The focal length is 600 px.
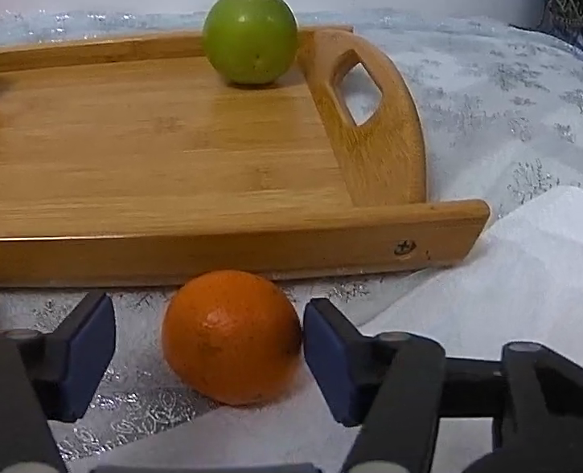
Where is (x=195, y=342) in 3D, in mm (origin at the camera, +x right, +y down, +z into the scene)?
(-25, 29, 157)

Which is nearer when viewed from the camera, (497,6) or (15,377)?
(15,377)

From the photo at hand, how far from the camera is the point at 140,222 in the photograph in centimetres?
20.0

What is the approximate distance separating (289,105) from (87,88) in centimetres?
13.3

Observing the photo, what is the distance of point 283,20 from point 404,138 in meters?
0.132

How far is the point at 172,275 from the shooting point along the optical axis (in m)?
0.208

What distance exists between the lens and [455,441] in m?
0.148

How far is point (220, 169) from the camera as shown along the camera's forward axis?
269 millimetres

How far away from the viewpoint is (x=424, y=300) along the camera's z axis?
20.8 cm

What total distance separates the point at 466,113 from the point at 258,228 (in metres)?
0.200

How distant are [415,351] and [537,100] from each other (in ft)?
1.102

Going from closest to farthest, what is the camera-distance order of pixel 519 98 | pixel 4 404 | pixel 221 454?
1. pixel 4 404
2. pixel 221 454
3. pixel 519 98

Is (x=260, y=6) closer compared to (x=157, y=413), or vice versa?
(x=157, y=413)

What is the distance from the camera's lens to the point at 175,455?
16.0cm

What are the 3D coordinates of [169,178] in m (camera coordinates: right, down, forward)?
(-0.054, -0.026, 0.262)

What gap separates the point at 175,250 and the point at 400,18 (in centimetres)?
44.1

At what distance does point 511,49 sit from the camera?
1.648 ft

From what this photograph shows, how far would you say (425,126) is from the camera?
325 millimetres

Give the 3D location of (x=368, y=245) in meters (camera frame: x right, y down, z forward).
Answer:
(0.027, 0.003, 0.208)

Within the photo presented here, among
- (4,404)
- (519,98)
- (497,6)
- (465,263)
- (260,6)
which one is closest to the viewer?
(4,404)

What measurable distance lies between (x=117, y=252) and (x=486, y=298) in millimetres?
131

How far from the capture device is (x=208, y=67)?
0.385 metres

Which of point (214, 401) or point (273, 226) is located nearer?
point (214, 401)
